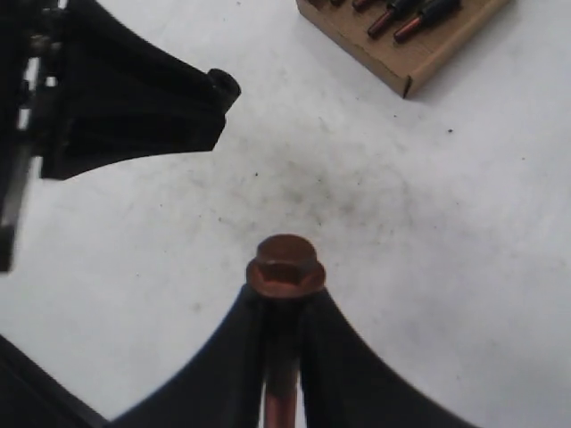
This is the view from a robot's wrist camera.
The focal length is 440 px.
What's the distance from my viewpoint to the copper-coloured bolt at (x=286, y=271)?
A) 9 inches
B) 4 inches
B)
Check whether the width of the copper-coloured bolt at (x=286, y=271) is under 1.7 inches.
A) Yes
B) No
A)
